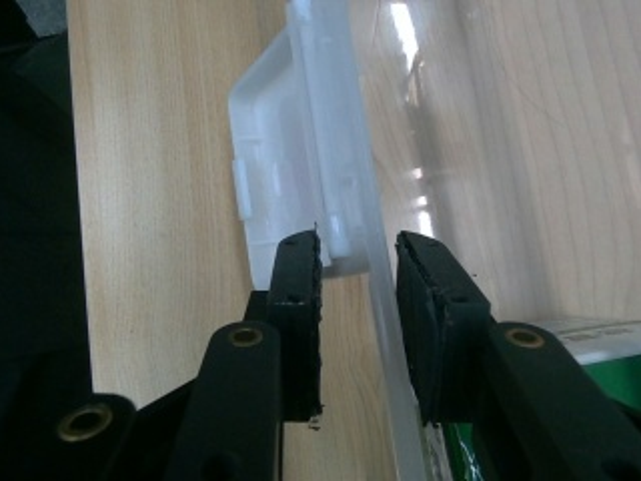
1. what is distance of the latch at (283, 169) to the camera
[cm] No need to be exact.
~13 cm
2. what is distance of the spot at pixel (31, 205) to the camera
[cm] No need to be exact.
~21 cm
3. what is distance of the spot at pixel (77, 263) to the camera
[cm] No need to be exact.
~21 cm
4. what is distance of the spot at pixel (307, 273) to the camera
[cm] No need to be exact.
~8 cm
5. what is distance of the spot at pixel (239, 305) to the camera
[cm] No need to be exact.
~19 cm
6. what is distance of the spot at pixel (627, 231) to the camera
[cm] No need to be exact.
~19 cm
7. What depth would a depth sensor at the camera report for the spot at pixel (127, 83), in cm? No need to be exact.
~20 cm
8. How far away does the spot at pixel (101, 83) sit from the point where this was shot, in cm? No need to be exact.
~20 cm
